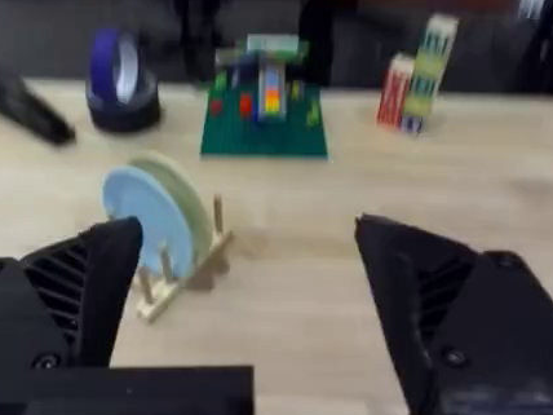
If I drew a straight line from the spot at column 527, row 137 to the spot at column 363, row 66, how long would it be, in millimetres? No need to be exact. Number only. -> 1750
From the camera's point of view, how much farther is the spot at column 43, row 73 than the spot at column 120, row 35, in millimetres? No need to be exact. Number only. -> 1749
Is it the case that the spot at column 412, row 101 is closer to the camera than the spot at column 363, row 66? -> Yes
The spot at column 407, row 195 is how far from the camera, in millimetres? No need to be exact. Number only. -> 558
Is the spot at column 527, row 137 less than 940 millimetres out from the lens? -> Yes
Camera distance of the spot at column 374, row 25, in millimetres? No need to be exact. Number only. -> 2562
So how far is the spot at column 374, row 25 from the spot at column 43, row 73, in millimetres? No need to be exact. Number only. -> 1752
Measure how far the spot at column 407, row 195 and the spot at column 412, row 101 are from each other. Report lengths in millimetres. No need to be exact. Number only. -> 133
